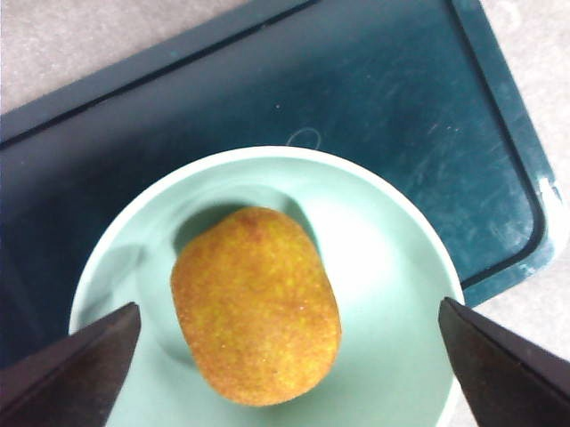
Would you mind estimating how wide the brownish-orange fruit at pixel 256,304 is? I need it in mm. 56 millimetres
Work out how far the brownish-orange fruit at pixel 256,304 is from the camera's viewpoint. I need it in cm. 13.6 centimetres
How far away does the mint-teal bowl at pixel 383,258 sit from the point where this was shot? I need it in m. 0.166 metres
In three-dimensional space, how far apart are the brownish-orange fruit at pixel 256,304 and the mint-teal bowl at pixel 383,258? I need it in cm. 5.9 centimetres
